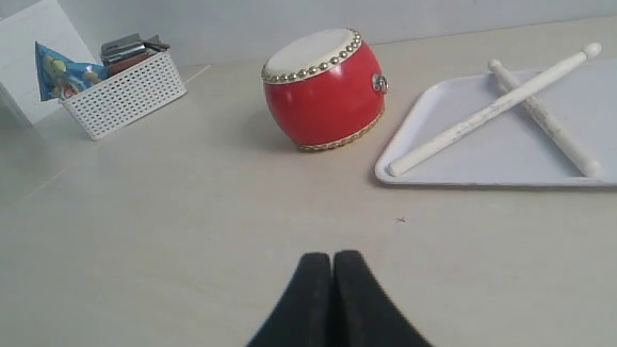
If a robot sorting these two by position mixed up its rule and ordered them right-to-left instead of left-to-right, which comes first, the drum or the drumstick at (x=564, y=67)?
the drumstick
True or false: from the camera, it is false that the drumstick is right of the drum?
false
